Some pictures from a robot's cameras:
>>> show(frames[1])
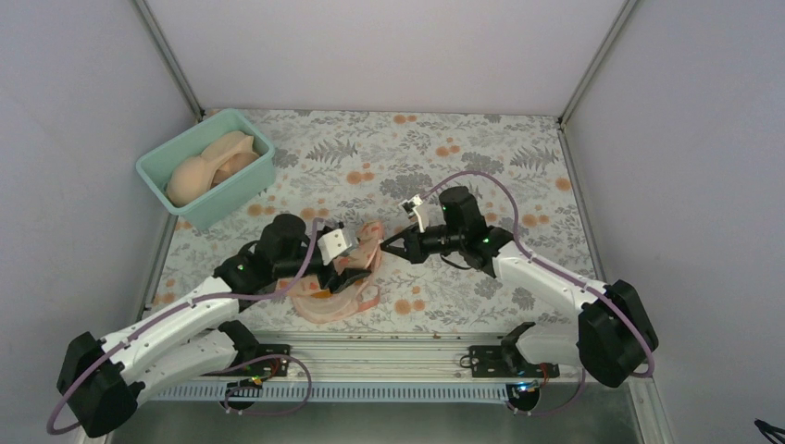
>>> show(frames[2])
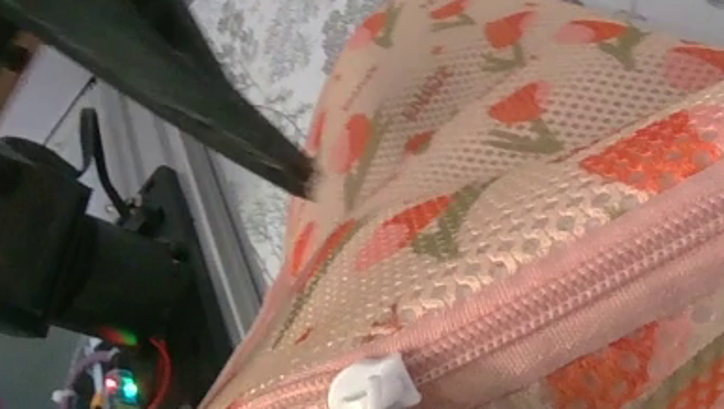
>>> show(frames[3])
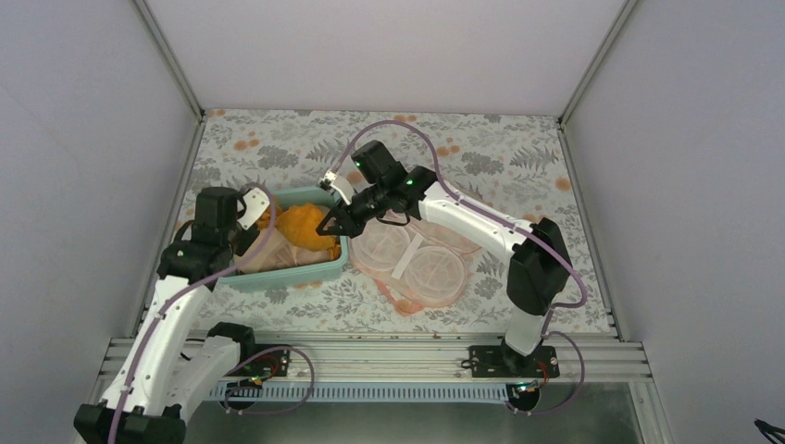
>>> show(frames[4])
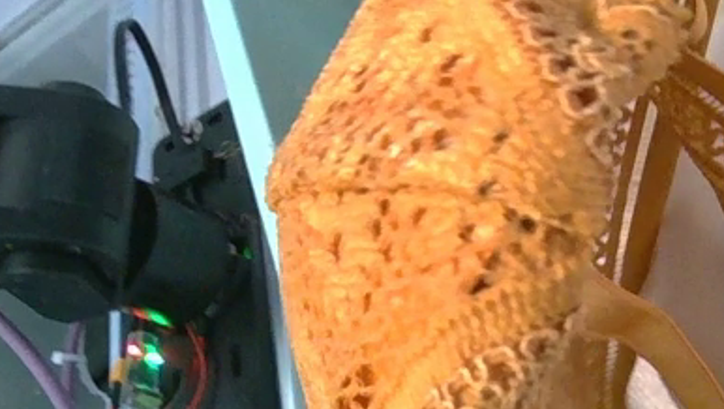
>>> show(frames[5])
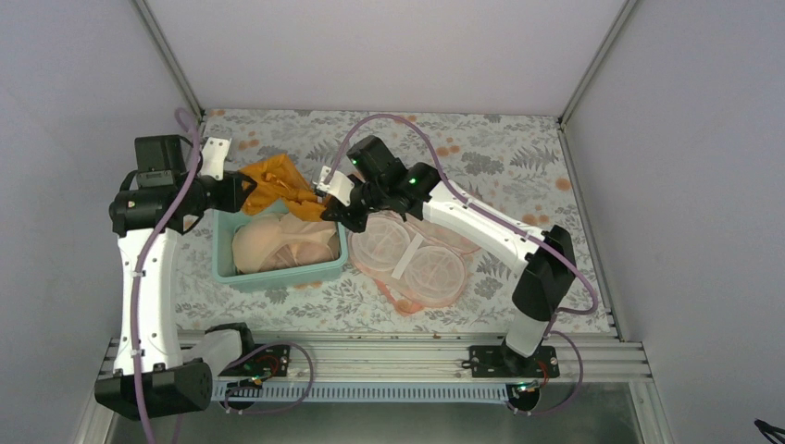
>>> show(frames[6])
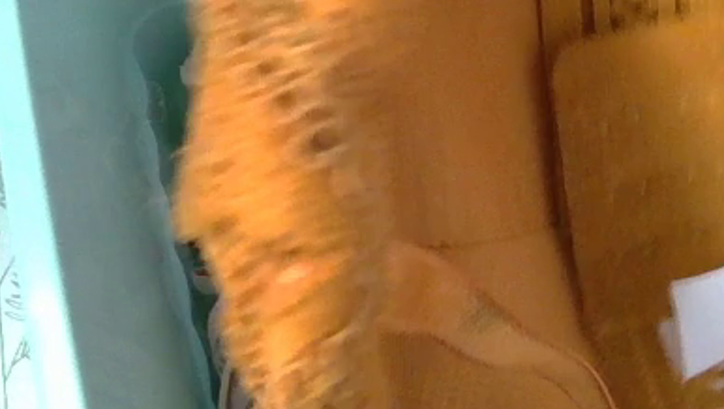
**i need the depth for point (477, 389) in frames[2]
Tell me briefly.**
Approximately 0.097 m.

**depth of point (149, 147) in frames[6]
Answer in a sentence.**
I'd estimate 0.332 m.

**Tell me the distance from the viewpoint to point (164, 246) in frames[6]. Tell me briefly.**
0.313 m or so.

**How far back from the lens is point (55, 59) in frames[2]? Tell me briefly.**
Close to 0.690 m.

